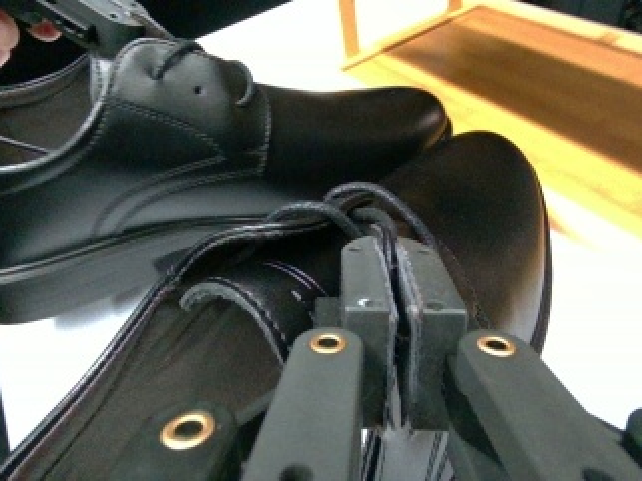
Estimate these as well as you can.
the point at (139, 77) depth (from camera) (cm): 18
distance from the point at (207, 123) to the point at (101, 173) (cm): 5
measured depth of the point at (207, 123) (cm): 19
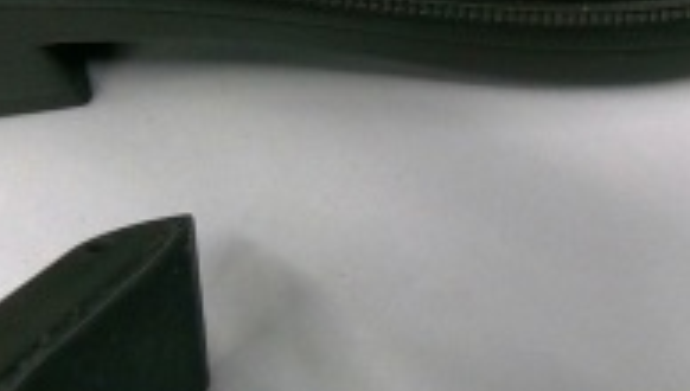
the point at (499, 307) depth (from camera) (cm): 13
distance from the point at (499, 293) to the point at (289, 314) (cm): 4
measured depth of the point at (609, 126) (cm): 14
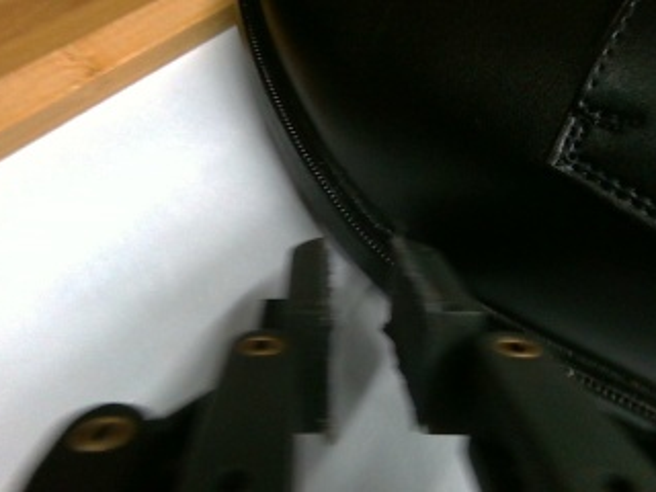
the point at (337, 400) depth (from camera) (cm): 11
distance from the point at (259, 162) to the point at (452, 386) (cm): 10
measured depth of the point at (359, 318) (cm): 11
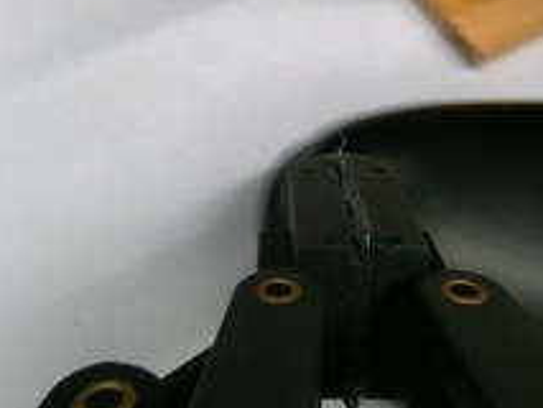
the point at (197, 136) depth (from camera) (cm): 20
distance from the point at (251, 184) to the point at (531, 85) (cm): 11
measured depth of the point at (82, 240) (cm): 18
